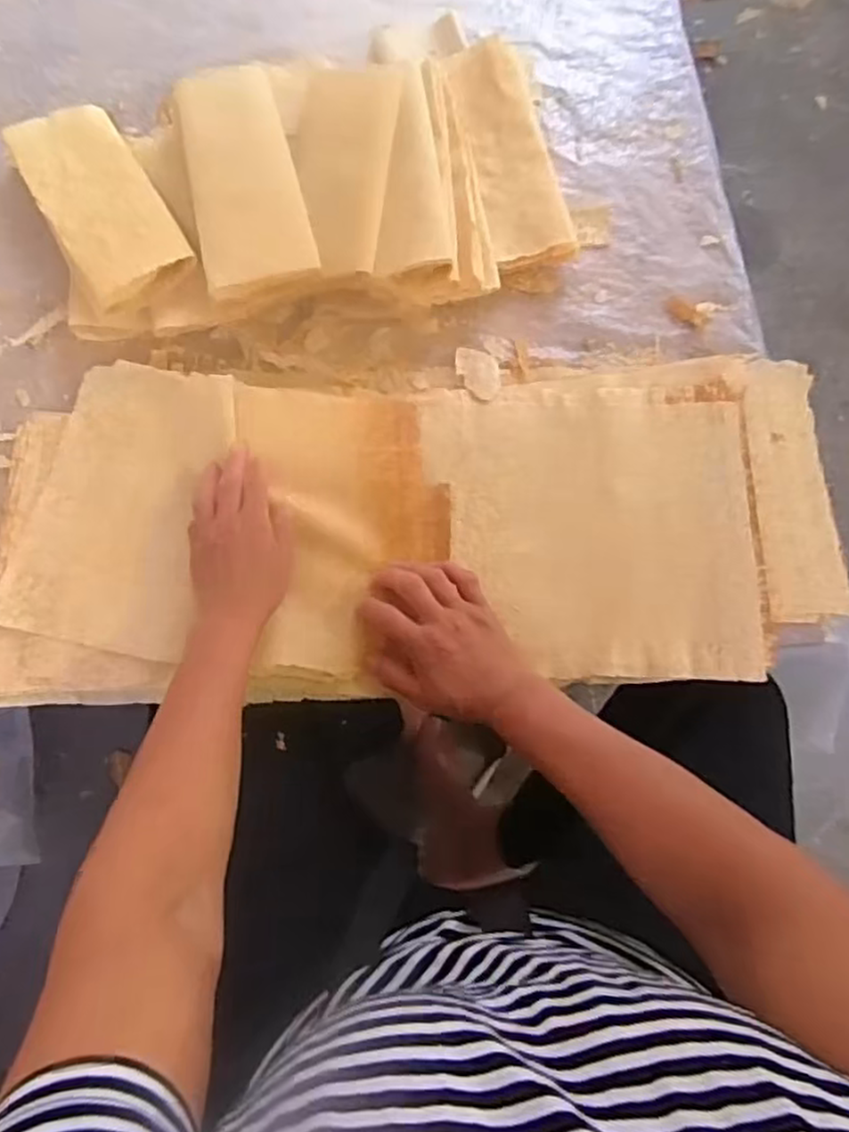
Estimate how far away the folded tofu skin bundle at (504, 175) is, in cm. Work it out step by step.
Edge pixels: (469, 43), (540, 268)
Actual size ≈ 24.9 cm
Size in the image = sqrt((540 - 469)^2 + (268 - 43)^2) = 236 px
Focal length ≈ 710 px
Distance from the camera = focal length * actual size / size in the image = 710 * 24.9 / 236 = 74.9 cm
